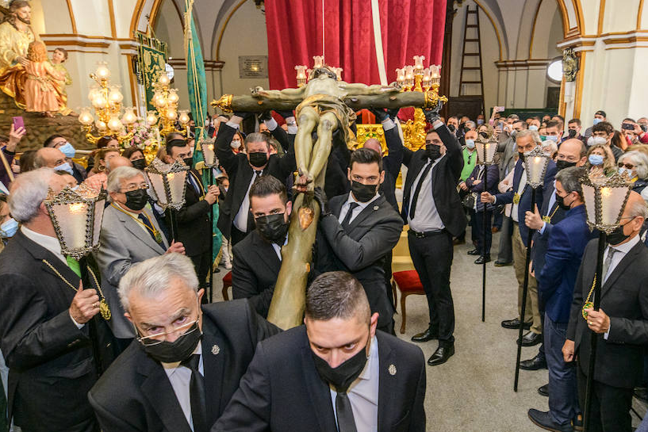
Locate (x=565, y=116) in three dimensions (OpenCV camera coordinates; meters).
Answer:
(5.80, -2.38, 10.98)

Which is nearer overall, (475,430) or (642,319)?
(642,319)

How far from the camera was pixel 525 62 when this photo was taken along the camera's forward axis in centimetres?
1605

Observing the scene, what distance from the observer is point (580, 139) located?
4.37m

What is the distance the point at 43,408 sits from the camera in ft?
8.30

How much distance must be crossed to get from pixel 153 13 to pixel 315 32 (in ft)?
12.9

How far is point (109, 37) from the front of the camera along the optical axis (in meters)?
10.4

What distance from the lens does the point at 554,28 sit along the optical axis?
697 inches

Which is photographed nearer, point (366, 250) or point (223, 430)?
point (223, 430)

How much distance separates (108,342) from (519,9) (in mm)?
16455

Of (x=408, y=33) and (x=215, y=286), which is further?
(x=408, y=33)

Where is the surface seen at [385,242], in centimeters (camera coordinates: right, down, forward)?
(40, 16, 310)

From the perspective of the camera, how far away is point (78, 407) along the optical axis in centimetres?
260

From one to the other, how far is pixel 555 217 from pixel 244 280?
8.55ft

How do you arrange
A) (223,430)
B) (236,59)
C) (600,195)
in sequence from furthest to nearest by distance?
(236,59) > (600,195) > (223,430)

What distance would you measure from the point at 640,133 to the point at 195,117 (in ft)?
24.3

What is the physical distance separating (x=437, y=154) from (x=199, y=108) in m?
4.58

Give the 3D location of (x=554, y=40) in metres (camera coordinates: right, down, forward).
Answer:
(9.11, -6.94, 17.96)

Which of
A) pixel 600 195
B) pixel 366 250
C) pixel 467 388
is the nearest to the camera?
pixel 600 195

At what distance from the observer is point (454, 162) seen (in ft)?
14.2

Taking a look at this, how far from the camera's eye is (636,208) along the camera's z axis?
96.1 inches

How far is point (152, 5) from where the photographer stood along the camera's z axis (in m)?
11.0

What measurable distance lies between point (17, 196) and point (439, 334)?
11.3ft
